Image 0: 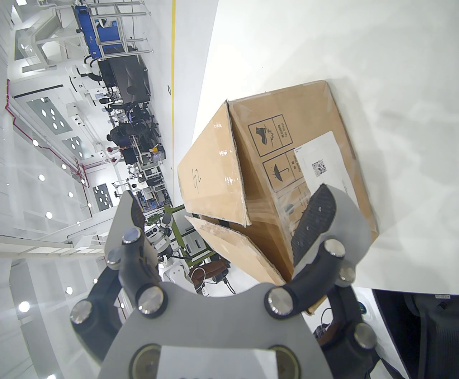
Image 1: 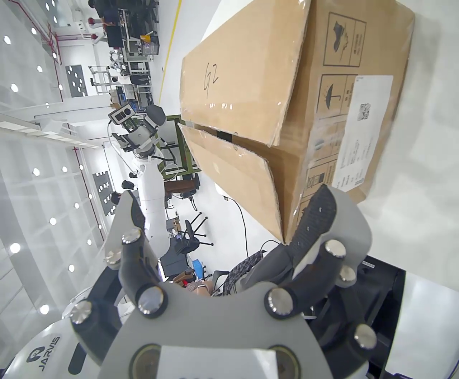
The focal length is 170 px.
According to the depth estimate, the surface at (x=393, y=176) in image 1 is 8.3 inches from the camera.
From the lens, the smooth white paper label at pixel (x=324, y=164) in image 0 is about 7.4 inches away.
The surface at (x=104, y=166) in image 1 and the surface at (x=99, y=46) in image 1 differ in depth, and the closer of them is the surface at (x=99, y=46) in image 1.
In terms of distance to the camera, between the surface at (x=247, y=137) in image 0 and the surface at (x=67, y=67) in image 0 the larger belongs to the surface at (x=67, y=67) in image 0.
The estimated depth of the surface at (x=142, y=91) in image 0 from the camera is 147.7 inches.
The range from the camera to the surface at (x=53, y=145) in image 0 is 190.5 inches.
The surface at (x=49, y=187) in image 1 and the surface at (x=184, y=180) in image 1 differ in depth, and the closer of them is the surface at (x=184, y=180) in image 1.
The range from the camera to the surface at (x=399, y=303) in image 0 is 19.7 inches.
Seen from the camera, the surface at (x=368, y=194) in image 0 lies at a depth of 9.0 inches.
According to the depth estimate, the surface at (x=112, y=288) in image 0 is 2.9 inches from the camera.
